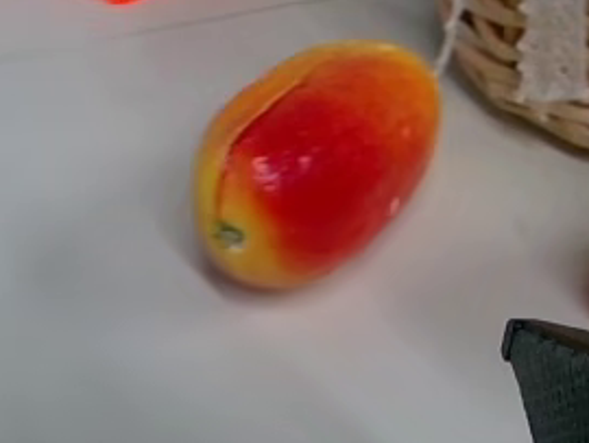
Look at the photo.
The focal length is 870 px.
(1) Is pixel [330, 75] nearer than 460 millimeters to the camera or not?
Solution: Yes.
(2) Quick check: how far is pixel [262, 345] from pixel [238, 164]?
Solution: 49 millimeters.
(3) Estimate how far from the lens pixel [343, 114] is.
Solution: 223 millimeters.
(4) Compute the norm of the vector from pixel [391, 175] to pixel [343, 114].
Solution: 22 millimeters.
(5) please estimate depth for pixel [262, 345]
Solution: 224 millimeters.
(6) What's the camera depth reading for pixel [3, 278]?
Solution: 238 millimeters.
